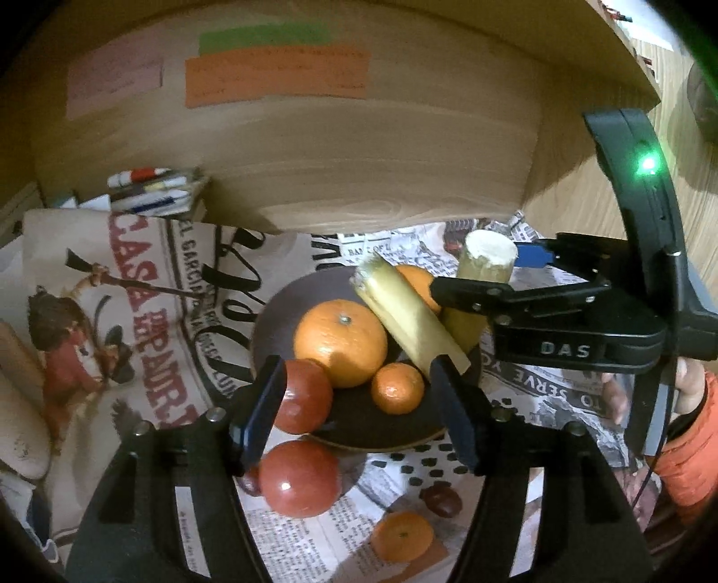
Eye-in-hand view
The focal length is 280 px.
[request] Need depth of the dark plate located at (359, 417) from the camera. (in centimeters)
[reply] 18.0 centimeters
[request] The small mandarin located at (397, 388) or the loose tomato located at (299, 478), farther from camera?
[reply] The small mandarin
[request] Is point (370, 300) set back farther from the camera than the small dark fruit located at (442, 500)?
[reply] Yes
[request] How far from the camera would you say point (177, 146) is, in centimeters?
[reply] 22.9 centimeters
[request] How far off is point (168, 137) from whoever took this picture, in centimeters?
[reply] 21.8 centimeters
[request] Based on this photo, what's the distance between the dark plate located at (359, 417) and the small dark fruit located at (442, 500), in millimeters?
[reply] 83 millimeters
